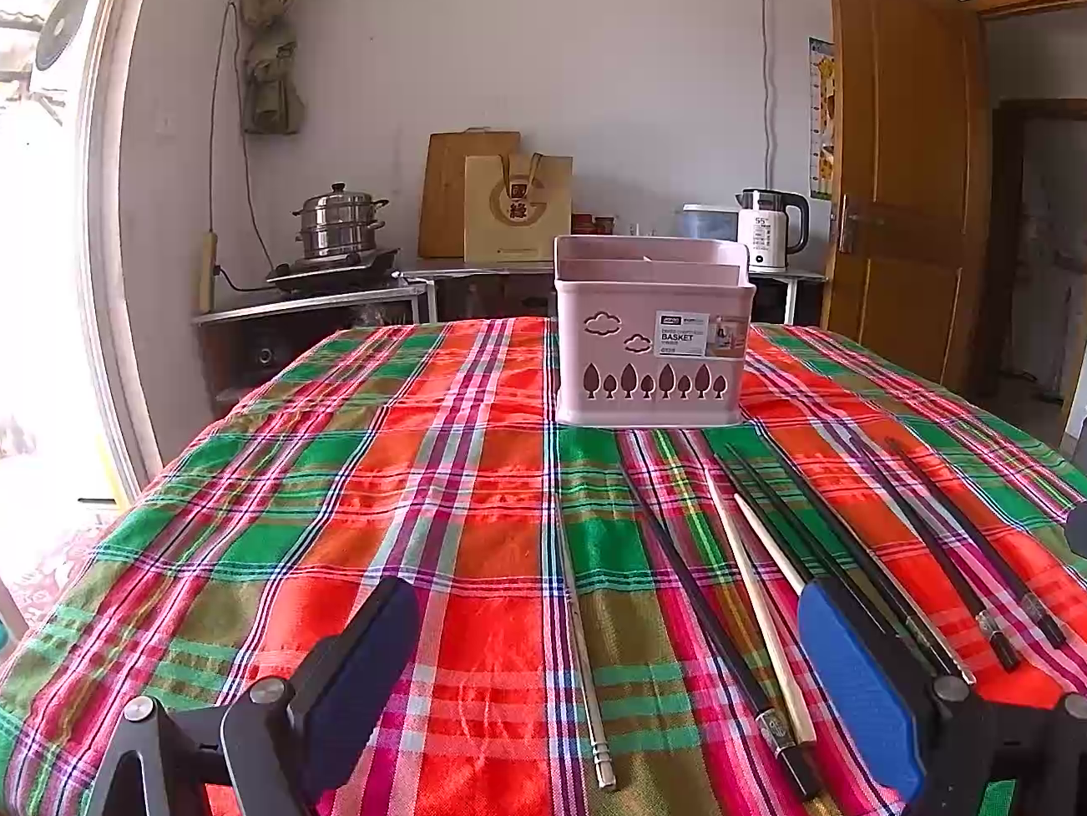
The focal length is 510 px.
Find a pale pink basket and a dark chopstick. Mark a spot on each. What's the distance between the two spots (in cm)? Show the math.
Pale pink basket: at (651, 316), depth ≈ 35.7 cm
Dark chopstick: at (856, 444), depth ≈ 36.1 cm
Offset across the image ≈ 18.3 cm
Depth offset = 36.1 - 35.7 = 0.4 cm
Distance = √(offset across the image² + depth offset²) = √(18.3² + 0.4²) = 18.3 cm
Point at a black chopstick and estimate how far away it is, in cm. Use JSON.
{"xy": [772, 723], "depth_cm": 15.2}
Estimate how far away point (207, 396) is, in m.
1.170
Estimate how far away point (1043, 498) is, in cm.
28.8
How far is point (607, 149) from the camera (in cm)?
154.0
